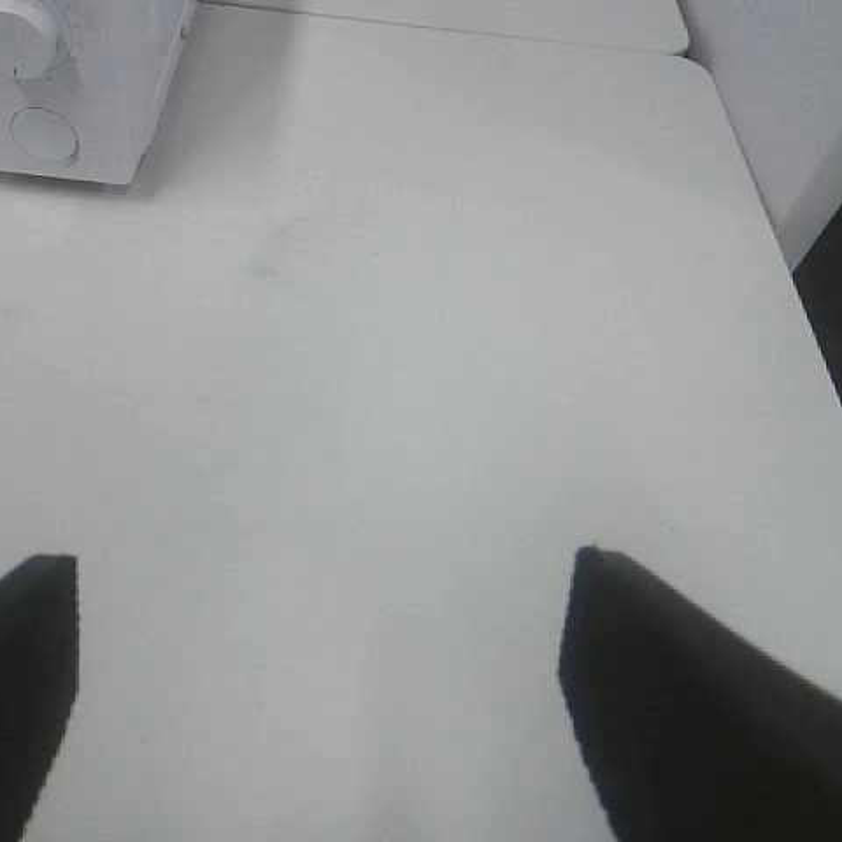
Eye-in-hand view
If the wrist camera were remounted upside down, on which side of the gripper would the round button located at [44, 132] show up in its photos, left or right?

right

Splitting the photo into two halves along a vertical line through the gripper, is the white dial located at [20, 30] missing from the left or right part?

right

